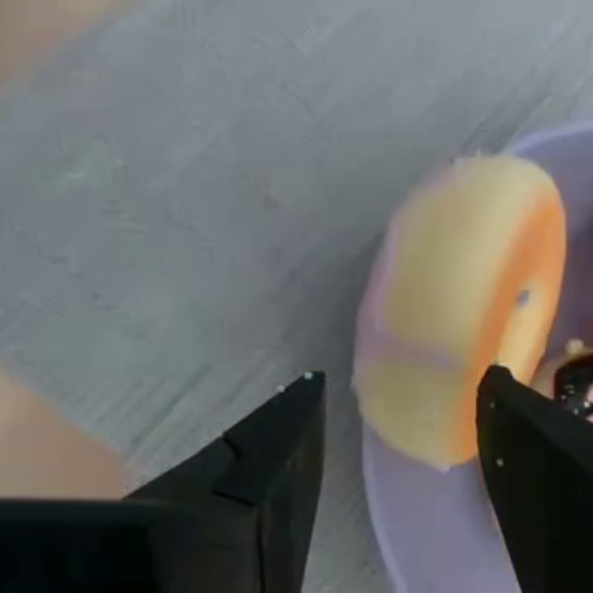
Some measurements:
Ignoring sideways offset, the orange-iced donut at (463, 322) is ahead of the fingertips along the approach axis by 1 cm.
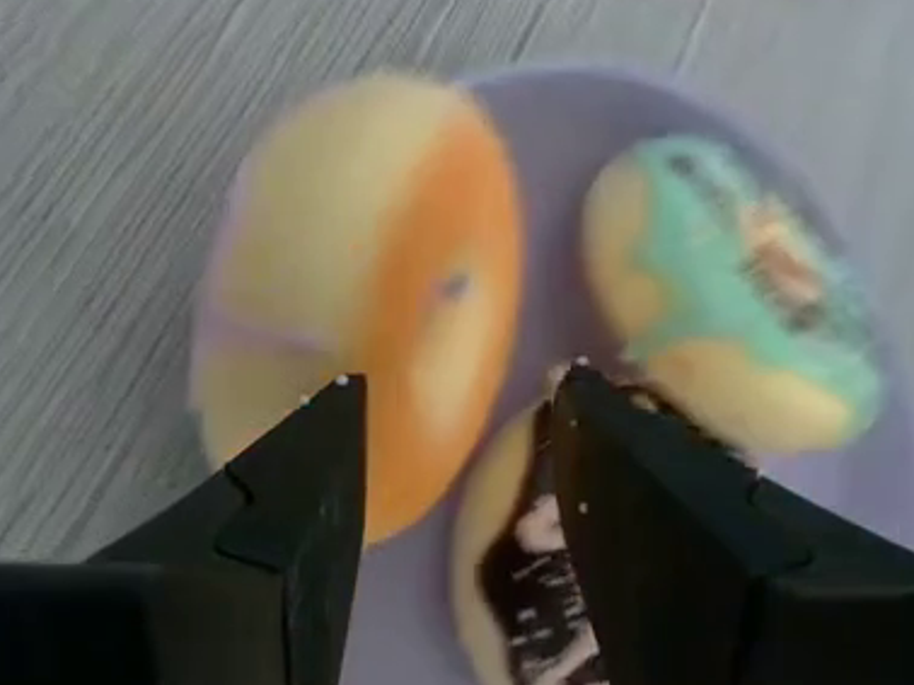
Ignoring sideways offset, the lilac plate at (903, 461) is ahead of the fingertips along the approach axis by 13 cm.
